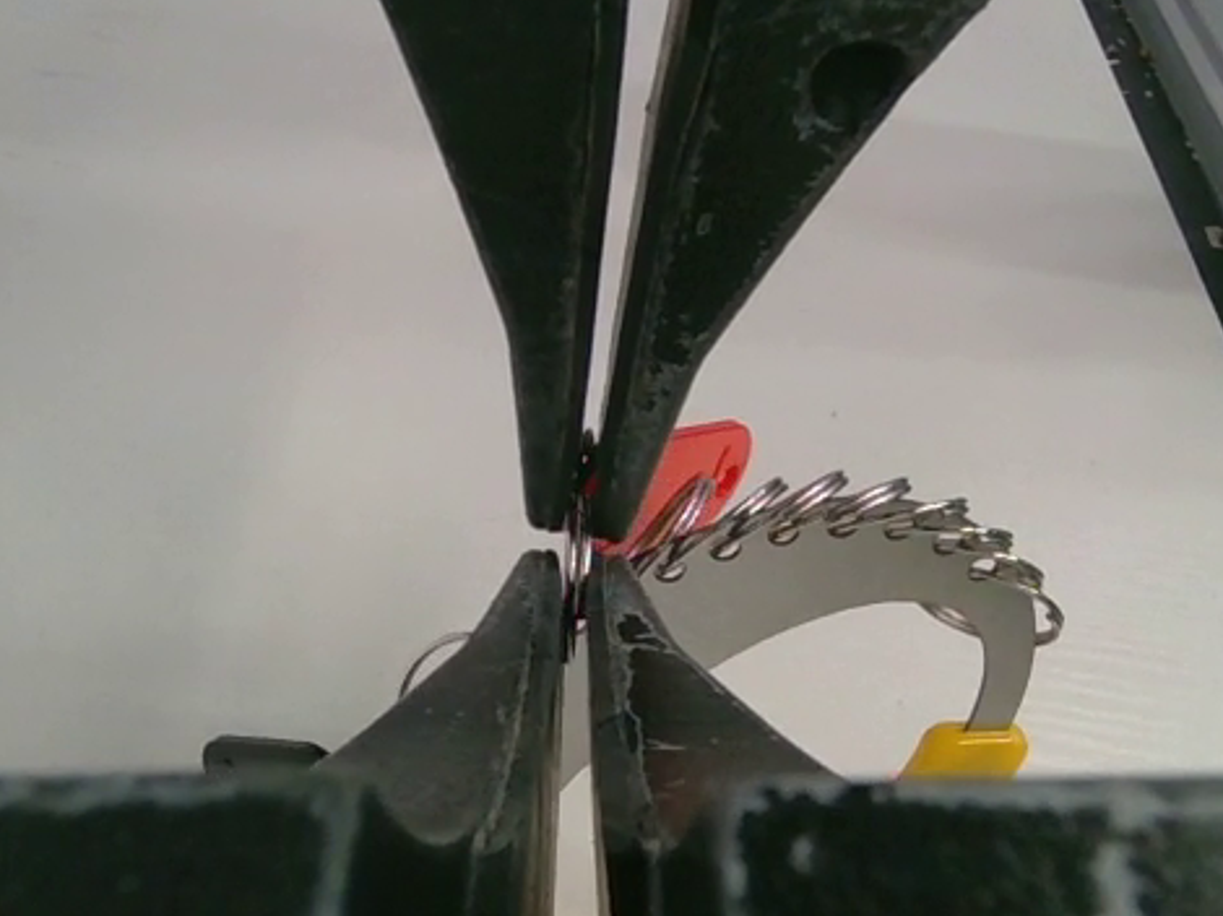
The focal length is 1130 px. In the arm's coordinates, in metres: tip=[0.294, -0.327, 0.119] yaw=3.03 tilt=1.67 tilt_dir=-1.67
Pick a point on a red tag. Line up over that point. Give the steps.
Red tag: at (706, 451)
Going straight down, the gripper lands at: (573, 577)
Gap right in the image ≈ 0.020 m
Gap up in the image ≈ 0.025 m
Image right, in the arm's axes = (cos(yaw), sin(yaw)) = (cos(3.03), sin(3.03)) = (-0.994, 0.111)
Image up, in the arm's axes = (-sin(yaw), cos(yaw)) = (-0.111, -0.994)
Move = gap right × image right + gap up × image up = 0.020 × (-0.994, 0.111) + 0.025 × (-0.111, -0.994) = (-0.023, -0.023) m
New position = tip + move = (0.294, -0.327) + (-0.023, -0.023) = (0.271, -0.350) m
Length of the move = √((-0.023)² + (-0.023)²) = 0.033 m
Lined up to begin with (within 0.02 m)? 0.033 ≥ 0.02, so no
